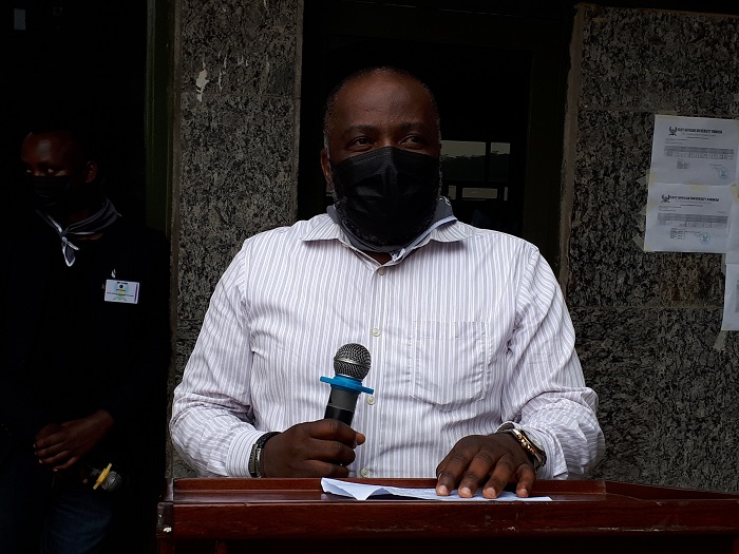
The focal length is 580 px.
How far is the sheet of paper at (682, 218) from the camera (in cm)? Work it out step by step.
Edges: (645, 218), (729, 218)
Physical size ≈ 26.9 cm
Size in the image = 729 − 645 = 84 px
Distance = focal length × physical size ÷ size in the image = 580 × 26.9 ÷ 84 = 185.7 cm
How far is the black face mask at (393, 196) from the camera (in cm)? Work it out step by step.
Edges: (332, 182), (440, 182)
Physical size ≈ 15.5 cm
Size in the image = 440 − 332 = 108 px
Distance = focal length × physical size ÷ size in the image = 580 × 15.5 ÷ 108 = 83.2 cm
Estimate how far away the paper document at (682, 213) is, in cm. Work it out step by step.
Edges: (645, 216), (730, 216)
Physical size ≈ 27.0 cm
Size in the image = 730 − 645 = 85 px
Distance = focal length × physical size ÷ size in the image = 580 × 27.0 ÷ 85 = 184.2 cm
